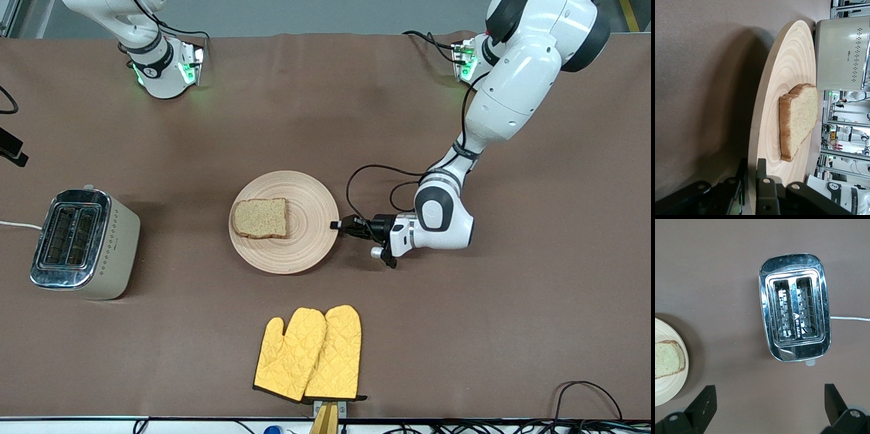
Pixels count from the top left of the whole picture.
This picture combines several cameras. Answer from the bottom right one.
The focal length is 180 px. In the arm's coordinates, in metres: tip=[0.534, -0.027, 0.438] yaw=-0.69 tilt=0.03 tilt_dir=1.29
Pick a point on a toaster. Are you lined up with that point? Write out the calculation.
Toaster: at (795, 320)
Where the gripper would land: (778, 336)
Gap right in the image ≈ 0.040 m
Gap up in the image ≈ 0.037 m
Image right, in the arm's axes = (cos(yaw), sin(yaw)) = (cos(-0.69), sin(-0.69)) = (0.771, -0.637)
Image up, in the arm's axes = (-sin(yaw), cos(yaw)) = (0.637, 0.771)
Move = gap right × image right + gap up × image up = 0.040 × (0.771, -0.637) + 0.037 × (0.637, 0.771) = (0.054, 0.003) m
Goal = tip + move = (0.534, -0.027) + (0.054, 0.003) = (0.588, -0.024) m
Length of the move = √(0.054² + 0.003²) = 0.054 m
Lined up (within 0.02 m)? 0.054 ≥ 0.02, so no
